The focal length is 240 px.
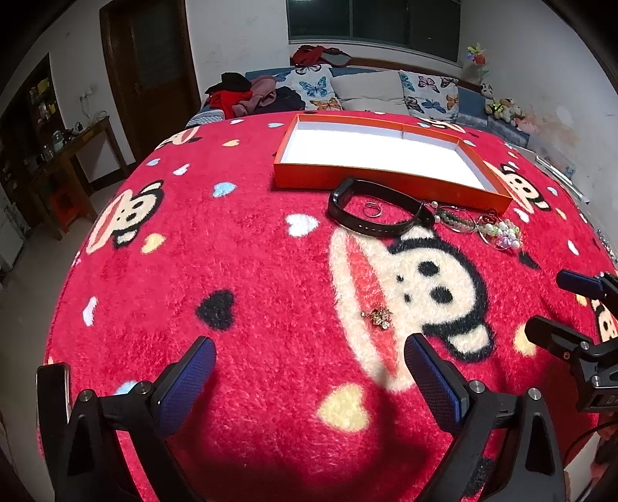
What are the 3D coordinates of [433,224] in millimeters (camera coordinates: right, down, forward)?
(117, -41, 201)

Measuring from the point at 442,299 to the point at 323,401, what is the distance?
11.5 centimetres

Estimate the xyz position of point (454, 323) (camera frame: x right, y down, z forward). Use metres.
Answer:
(0.107, 0.041, 0.149)

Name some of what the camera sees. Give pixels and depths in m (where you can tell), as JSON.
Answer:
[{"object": "empty orange tray", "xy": [386, 178], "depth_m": 0.226}, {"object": "black band", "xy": [376, 213]}, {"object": "gold brooch", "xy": [379, 316], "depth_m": 0.156}]

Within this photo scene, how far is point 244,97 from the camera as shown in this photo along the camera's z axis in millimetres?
1159

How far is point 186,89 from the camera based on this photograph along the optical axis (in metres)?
1.445

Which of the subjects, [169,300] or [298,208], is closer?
[169,300]

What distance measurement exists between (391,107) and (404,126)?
5.054 feet

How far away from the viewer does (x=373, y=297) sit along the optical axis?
16.7 cm

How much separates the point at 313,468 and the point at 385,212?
0.734 feet

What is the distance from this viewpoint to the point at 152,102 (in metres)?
1.445

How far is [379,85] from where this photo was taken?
53.39 inches

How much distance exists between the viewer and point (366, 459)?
0.100m

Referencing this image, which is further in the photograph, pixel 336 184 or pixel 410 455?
pixel 336 184

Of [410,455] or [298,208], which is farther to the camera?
[298,208]

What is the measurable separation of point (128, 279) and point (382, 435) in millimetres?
248

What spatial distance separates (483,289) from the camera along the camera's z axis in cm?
16.5

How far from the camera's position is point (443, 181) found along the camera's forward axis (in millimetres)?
216
